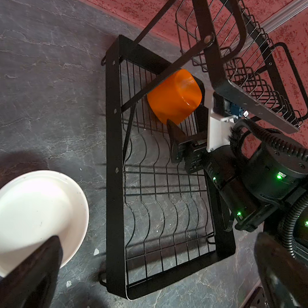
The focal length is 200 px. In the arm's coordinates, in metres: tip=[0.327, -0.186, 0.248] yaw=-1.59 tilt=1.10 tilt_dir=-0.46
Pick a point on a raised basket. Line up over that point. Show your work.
Raised basket: pixel (212, 61)
Where the gripper would land: (37, 243)
Error right in the image ≈ 0.072 m
Error up in the image ≈ 0.158 m
Image right, in the arm's axes = (cos(yaw), sin(yaw)) = (cos(-1.59), sin(-1.59)) = (-0.019, -1.000)
Image up, in the arm's axes = (-sin(yaw), cos(yaw)) = (1.000, -0.019)
Move = error right · image right + error up · image up = 0.072 · (-0.019, -1.000) + 0.158 · (1.000, -0.019) = (0.157, -0.075) m
Target = tip + move = (0.327, -0.186) + (0.157, -0.075) = (0.484, -0.261) m
Distance to move = √(0.157² + (-0.075)²) = 0.174 m
Lined up before the move (within 0.02 m)? 0.174 ≥ 0.02, so no
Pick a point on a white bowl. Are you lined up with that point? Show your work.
White bowl: pixel (34, 216)
Where the gripper would land: (37, 243)
Error right in the image ≈ -0.012 m
Error up in the image ≈ 0.030 m
Image right, in the arm's axes = (cos(yaw), sin(yaw)) = (cos(-1.59), sin(-1.59)) = (-0.019, -1.000)
Image up, in the arm's axes = (-sin(yaw), cos(yaw)) = (1.000, -0.019)
Move = error right · image right + error up · image up = -0.012 · (-0.019, -1.000) + 0.030 · (1.000, -0.019) = (0.030, 0.011) m
Target = tip + move = (0.327, -0.186) + (0.030, 0.011) = (0.357, -0.175) m
Distance to move = √(0.030² + 0.011²) = 0.032 m
Lined up (within 0.02 m)? 0.032 ≥ 0.02, so no
